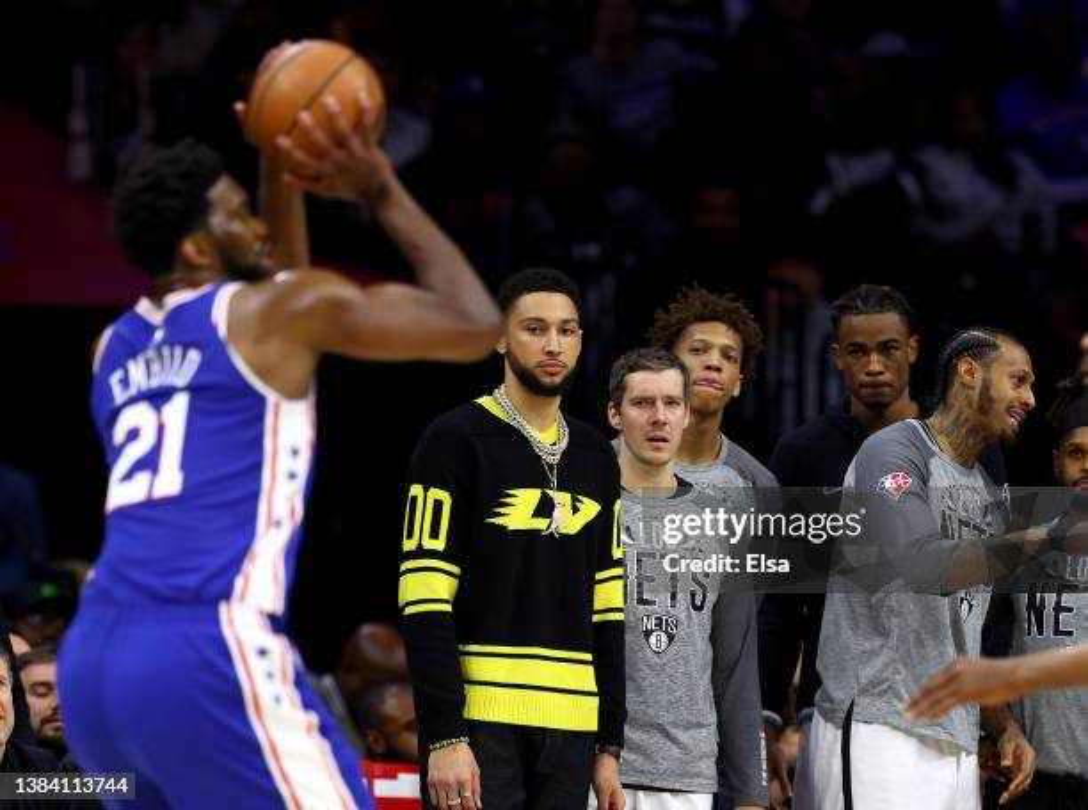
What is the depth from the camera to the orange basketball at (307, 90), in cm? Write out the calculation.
Edges: (247, 96), (385, 95)
Real span across the view ≈ 30.9 cm
Span in the image = sqrt((385 - 247)^2 + (96 - 95)^2) = 138 px
Focal length ≈ 4110 px
Depth = focal length * real span / span in the image = 4110 * 30.9 / 138 = 920.3 cm
